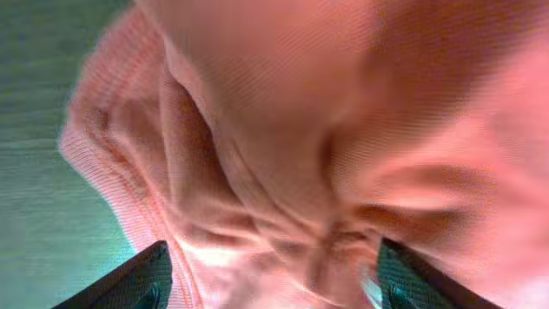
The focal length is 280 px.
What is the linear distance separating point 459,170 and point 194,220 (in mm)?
103

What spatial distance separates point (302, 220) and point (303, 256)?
0.018 meters

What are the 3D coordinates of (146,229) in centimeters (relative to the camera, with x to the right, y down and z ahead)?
(-5.9, 3.5, 13.0)

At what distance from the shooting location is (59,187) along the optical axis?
0.129m

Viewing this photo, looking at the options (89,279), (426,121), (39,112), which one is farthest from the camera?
(89,279)

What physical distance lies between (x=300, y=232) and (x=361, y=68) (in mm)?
66

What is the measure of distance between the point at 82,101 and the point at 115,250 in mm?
75

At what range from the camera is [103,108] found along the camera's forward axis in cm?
11.0

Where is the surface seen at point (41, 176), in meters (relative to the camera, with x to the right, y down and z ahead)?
(-0.107, 0.010, 0.128)

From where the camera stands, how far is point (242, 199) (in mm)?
112

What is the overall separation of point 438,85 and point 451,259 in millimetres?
64

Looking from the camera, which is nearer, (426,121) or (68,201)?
(426,121)

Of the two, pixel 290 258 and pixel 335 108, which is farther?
pixel 290 258

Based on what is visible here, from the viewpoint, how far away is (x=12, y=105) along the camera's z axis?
0.116 meters

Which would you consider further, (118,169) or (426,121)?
(118,169)

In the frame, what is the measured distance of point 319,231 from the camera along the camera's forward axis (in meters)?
0.112

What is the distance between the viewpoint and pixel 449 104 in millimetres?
87

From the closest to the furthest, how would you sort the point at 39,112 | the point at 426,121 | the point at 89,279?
the point at 426,121 → the point at 39,112 → the point at 89,279

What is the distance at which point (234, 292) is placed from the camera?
13.6 centimetres

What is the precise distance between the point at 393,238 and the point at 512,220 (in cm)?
4.0

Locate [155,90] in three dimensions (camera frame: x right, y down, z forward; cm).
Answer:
(-4.5, -2.4, 10.6)

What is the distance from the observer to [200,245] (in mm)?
123

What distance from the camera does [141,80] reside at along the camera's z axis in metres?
0.105
